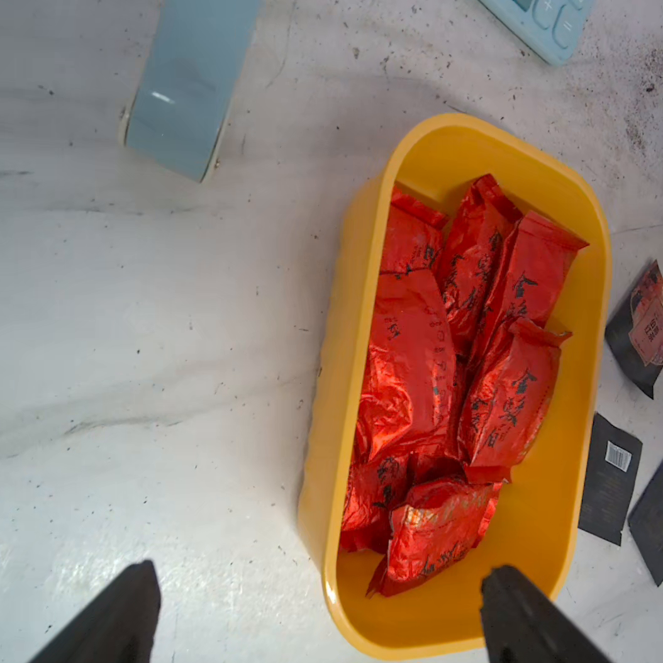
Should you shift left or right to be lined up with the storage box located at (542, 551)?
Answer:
Right.
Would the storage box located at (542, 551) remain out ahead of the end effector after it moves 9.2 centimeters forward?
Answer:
Yes.
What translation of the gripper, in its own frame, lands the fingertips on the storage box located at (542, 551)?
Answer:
Right by 13.2 centimeters, down by 13.2 centimeters, forward by 11.6 centimeters.
